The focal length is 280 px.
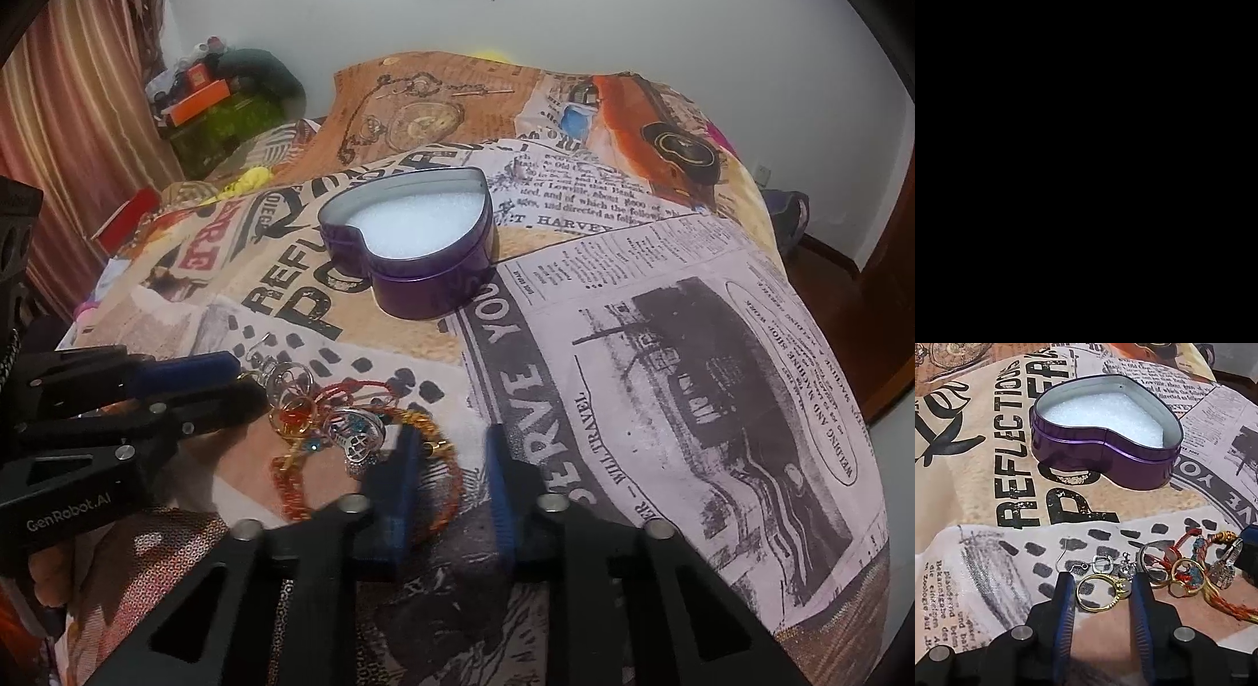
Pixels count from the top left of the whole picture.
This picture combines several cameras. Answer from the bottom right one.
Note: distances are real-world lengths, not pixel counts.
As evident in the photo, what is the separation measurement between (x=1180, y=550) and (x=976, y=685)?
4.87 inches

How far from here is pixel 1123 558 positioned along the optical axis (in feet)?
0.45

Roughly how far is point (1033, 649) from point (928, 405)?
245 mm

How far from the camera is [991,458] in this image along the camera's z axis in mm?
165

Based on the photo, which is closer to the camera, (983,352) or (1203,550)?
(1203,550)

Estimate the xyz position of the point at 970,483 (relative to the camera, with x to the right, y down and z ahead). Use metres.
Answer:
(-0.067, -0.018, 0.149)

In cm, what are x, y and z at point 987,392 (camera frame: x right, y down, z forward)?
(-8.5, -10.4, 21.0)

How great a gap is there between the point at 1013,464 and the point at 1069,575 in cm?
8.7

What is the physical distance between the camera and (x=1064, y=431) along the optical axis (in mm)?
160

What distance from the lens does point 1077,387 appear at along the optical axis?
0.20m

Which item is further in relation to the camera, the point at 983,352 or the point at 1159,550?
the point at 983,352

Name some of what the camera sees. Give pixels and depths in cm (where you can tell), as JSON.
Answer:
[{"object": "open purple heart-shaped tin", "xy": [1106, 434], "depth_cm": 15.9}, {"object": "gold ring", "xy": [1102, 592]}]

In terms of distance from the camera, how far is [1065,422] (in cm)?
17.6

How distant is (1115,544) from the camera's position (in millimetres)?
143

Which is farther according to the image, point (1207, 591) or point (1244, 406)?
point (1244, 406)

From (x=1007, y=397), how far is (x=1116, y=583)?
17.1 cm

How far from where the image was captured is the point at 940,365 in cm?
37.4

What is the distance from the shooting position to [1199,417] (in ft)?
0.81
